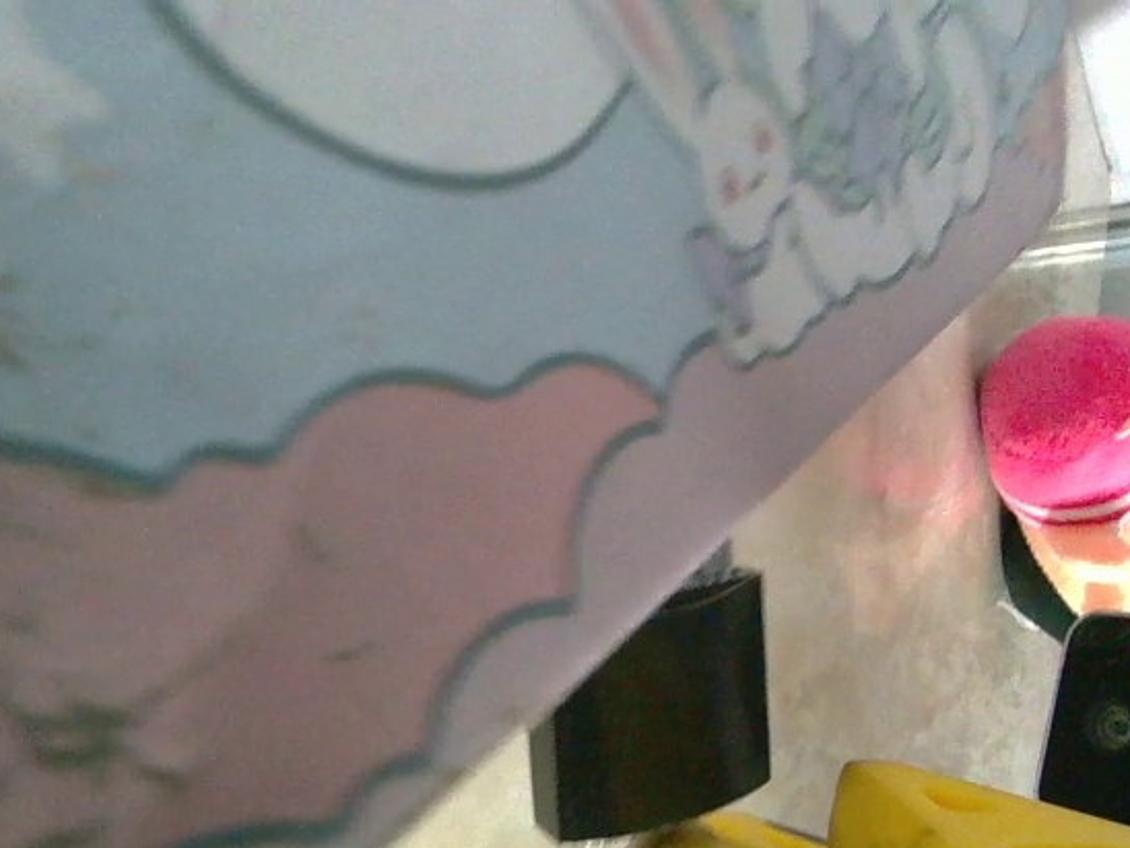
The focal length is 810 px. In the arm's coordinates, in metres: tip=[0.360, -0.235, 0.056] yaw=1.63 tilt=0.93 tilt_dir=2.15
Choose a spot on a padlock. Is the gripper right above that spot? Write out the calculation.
Padlock: pixel (665, 714)
Where the gripper would land: (312, 723)
Offset right in the image ≈ 0.014 m
Offset up in the image ≈ 0.008 m
Image right, in the arm's axes = (cos(yaw), sin(yaw)) = (cos(1.63), sin(1.63)) = (-0.059, 0.998)
Image up, in the arm's axes = (-sin(yaw), cos(yaw)) = (-0.998, -0.059)
Move = offset right × image right + offset up × image up = 0.014 × (-0.059, 0.998) + 0.008 × (-0.998, -0.059) = (-0.009, 0.013) m
Goal = tip + move = (0.360, -0.235) + (-0.009, 0.013) = (0.351, -0.222) m
Length of the move = √((-0.009)² + 0.013²) = 0.016 m
Lined up (within 0.02 m)? 0.016 < 0.02, so yes
